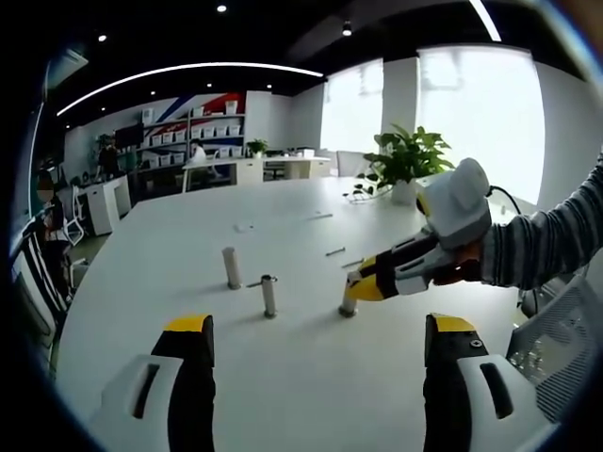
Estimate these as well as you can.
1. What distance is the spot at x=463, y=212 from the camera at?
Estimated at 139 millimeters.
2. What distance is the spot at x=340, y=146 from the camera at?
Estimated at 3751 millimeters.
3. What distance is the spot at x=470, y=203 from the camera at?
Estimated at 131 millimeters.
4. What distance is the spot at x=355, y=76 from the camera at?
Estimated at 2951 millimeters.
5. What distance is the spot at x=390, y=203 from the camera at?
Estimated at 821 millimeters.
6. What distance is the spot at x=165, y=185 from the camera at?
Estimated at 3879 millimeters.
